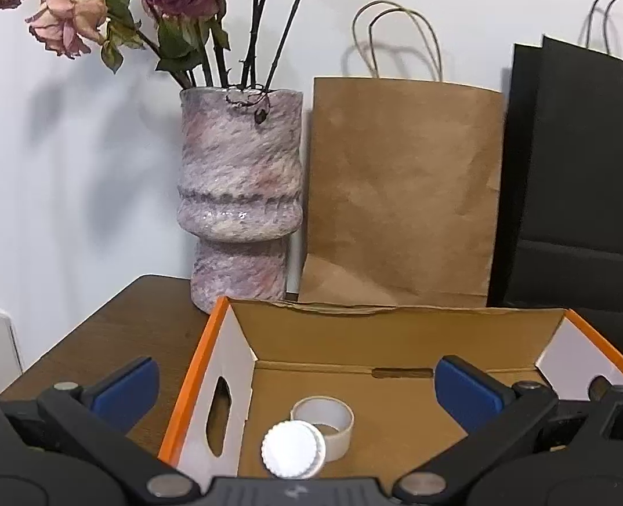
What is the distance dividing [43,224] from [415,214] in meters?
0.558

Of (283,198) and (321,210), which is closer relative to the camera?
(283,198)

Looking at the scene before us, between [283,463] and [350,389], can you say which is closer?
[283,463]

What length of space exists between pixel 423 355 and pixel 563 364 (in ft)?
0.456

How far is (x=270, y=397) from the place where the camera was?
338 mm

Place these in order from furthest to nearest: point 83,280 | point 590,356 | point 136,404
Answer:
point 83,280 > point 590,356 > point 136,404

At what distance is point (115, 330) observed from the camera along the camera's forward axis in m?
0.413

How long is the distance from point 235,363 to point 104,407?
0.227 meters

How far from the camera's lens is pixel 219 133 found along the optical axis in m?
0.378

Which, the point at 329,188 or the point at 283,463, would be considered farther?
the point at 329,188

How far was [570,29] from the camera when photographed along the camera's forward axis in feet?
1.307

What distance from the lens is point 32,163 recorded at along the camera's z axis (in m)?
0.564

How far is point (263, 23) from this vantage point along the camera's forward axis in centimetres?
45.6

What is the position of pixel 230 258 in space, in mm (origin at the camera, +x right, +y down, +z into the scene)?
(-82, 6, 434)

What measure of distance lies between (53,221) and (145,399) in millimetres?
594

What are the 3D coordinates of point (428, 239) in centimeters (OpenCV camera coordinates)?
(12.0, -1.4, 43.4)

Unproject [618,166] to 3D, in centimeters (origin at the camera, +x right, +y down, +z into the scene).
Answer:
(30.5, -8.6, 34.5)

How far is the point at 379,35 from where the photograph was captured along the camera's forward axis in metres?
0.443

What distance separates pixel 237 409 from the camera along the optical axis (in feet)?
0.967

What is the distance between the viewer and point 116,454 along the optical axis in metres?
0.065

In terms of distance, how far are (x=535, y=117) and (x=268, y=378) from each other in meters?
0.339

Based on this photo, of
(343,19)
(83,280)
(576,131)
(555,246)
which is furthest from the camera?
(83,280)

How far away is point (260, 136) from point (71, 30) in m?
0.197
